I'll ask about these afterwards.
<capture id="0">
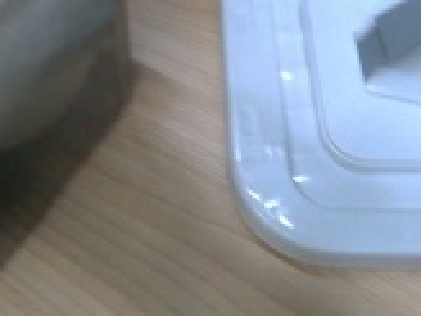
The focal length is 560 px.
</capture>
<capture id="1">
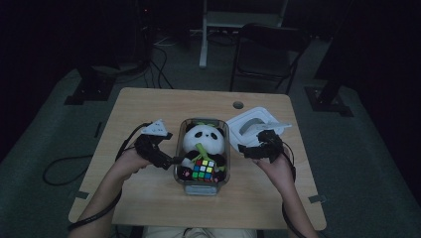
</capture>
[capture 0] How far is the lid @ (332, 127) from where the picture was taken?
roughly 246 millimetres
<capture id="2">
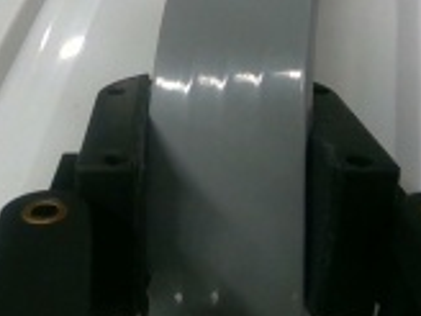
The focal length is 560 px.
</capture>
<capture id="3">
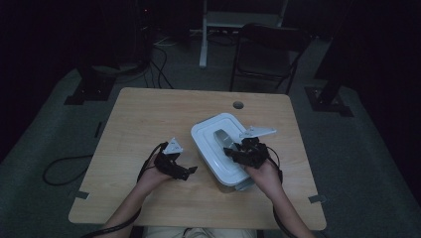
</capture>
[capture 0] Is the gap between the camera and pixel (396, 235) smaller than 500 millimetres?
yes
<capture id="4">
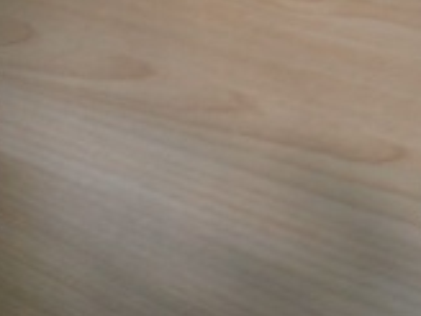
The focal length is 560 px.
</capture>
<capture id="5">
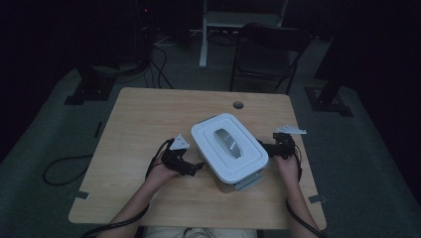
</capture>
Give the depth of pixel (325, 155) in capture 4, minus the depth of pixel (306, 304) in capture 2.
84 millimetres
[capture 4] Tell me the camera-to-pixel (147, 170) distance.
roughly 169 millimetres
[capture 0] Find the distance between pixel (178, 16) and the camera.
roughly 273 millimetres
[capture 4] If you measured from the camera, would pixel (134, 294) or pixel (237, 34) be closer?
pixel (134, 294)
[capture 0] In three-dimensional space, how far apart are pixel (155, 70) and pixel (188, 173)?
roughly 55 millimetres
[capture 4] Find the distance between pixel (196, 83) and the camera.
roughly 186 millimetres
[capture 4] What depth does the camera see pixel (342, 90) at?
roughly 182 millimetres
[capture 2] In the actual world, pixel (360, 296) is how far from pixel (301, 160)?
roughly 20 millimetres
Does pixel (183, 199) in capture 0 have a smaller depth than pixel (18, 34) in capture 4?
no
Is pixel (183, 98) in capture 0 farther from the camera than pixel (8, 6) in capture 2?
yes
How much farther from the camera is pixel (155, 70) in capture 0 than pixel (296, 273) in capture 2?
176 millimetres
